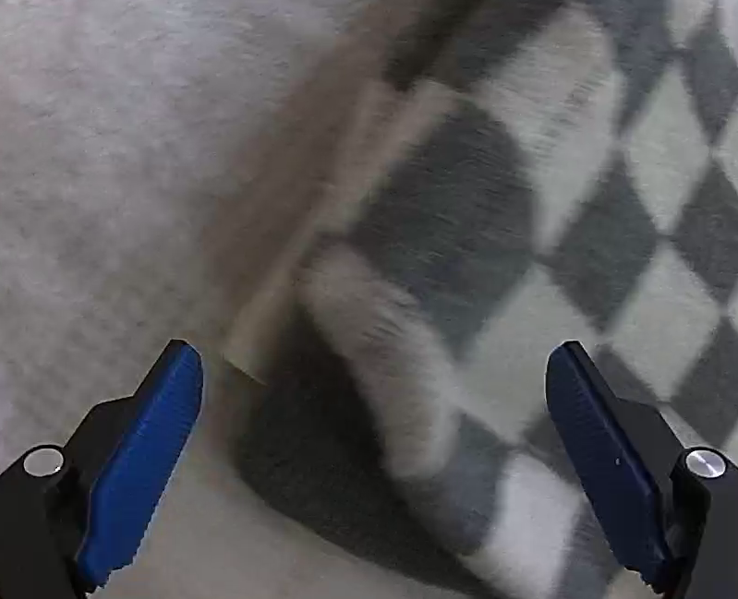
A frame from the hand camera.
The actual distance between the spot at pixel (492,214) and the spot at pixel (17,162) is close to 13.4 cm.
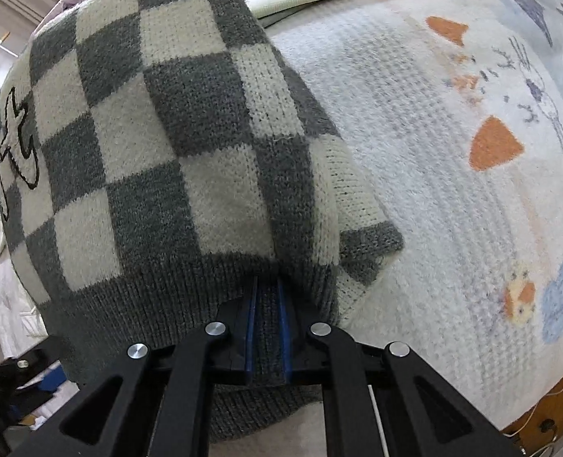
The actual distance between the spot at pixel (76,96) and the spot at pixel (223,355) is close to 17.0 cm.
